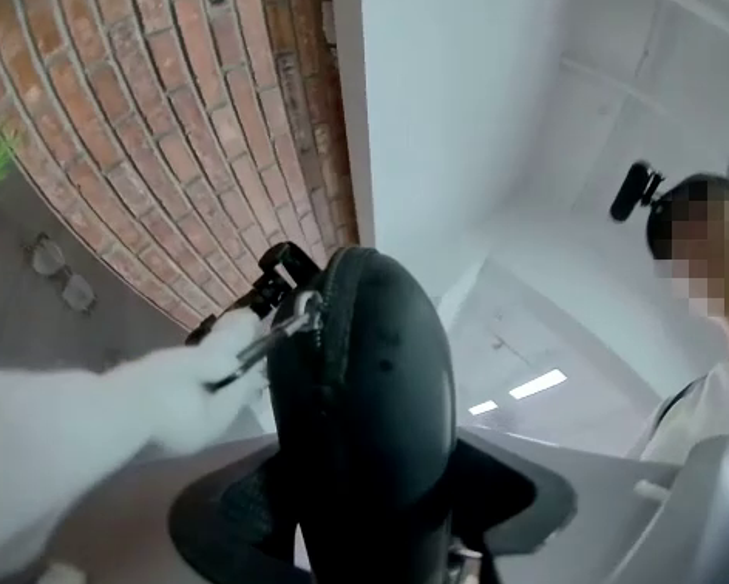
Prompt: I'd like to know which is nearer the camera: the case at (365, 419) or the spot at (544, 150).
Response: The case at (365, 419) is closer to the camera.

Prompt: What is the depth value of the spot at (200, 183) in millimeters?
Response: The depth is 447 mm.

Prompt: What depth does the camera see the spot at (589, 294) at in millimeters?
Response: Somewhere near 1126 mm.

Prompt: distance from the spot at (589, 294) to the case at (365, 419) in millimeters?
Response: Straight line: 1786 mm.

